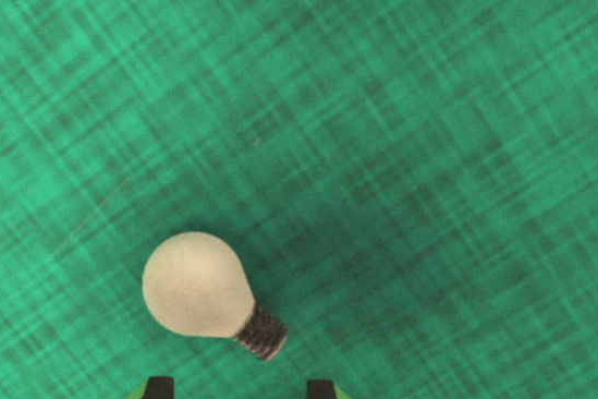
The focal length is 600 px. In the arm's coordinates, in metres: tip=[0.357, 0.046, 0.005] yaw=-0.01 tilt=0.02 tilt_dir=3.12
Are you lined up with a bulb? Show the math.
Bulb: pixel (208, 294)
Where the gripper would land: (243, 334)
Gap right in the image ~ -0.009 m
Gap up in the image ~ 0.017 m
Image right, in the arm's axes = (cos(yaw), sin(yaw)) = (cos(-0.01), sin(-0.01)) = (1.000, -0.010)
Image up, in the arm's axes = (-sin(yaw), cos(yaw)) = (0.010, 1.000)
Move = gap right * image right + gap up * image up = -0.009 * (1.000, -0.010) + 0.017 * (0.010, 1.000) = (-0.009, 0.017) m
Goal = tip + move = (0.357, 0.046) + (-0.009, 0.017) = (0.348, 0.063) m
Length of the move = sqrt((-0.009)**2 + 0.017**2) = 0.019 m
Lined up (within 0.02 m)? 0.019 < 0.02, so yes
